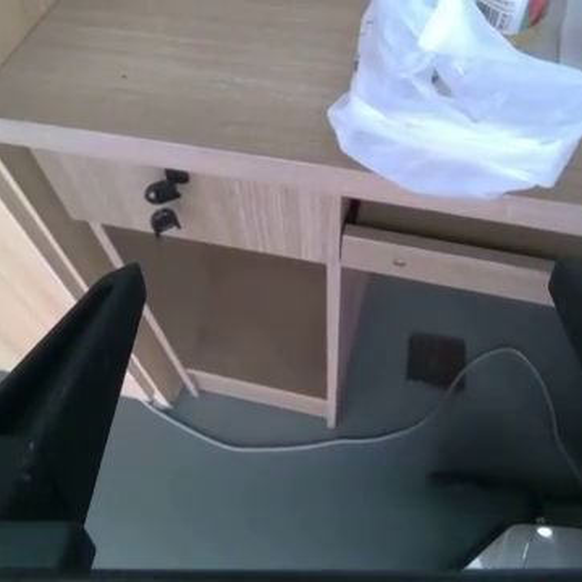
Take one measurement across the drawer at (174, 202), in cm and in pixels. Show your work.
Real size ≈ 28.7 cm
Edge pixels: (51, 182), (338, 230)
Size in the image = sqrt((338 - 51)^2 + (230 - 182)^2) = 291 px
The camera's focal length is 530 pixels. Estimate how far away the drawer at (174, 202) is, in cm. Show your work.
Depth = focal length * real size / size in the image = 530 * 28.7 / 291 = 52.3 cm
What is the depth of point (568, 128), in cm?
31.7
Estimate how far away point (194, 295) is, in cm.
92.4
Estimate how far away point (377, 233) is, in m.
0.488
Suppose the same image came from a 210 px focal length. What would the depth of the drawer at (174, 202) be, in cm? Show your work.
Depth = focal length * real size / size in the image = 210 * 28.7 / 291 = 20.7 cm
